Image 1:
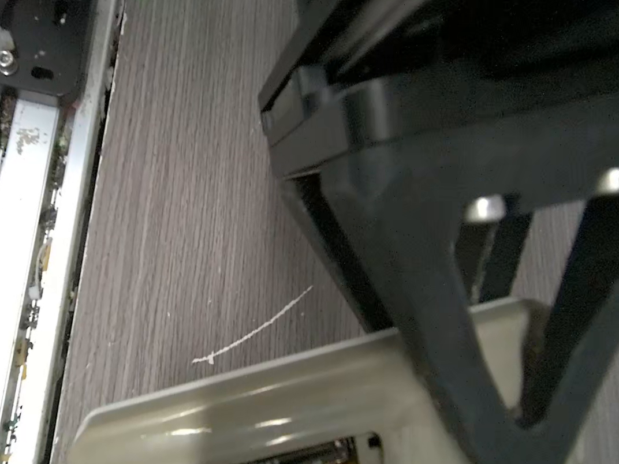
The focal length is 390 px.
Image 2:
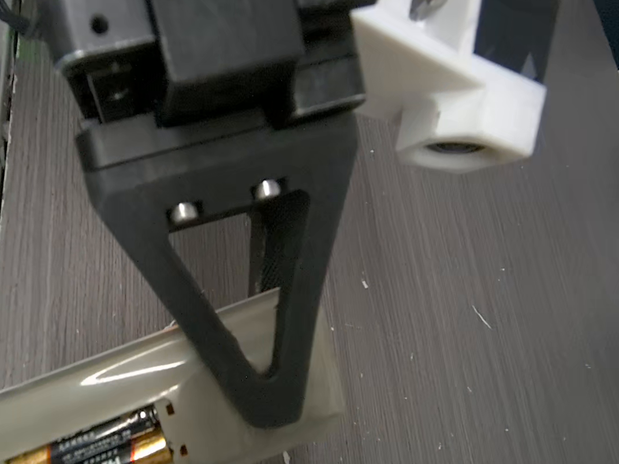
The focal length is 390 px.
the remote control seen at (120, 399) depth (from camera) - 0.097 m
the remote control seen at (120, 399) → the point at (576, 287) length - 0.470 m
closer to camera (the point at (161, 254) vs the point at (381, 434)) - the point at (161, 254)
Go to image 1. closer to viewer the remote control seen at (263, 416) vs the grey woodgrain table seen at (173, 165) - the remote control
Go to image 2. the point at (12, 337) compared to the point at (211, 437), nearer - the point at (211, 437)
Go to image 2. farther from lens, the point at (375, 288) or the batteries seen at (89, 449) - the point at (375, 288)
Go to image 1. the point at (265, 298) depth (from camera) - 0.215 m
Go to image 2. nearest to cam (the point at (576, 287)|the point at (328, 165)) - the point at (328, 165)
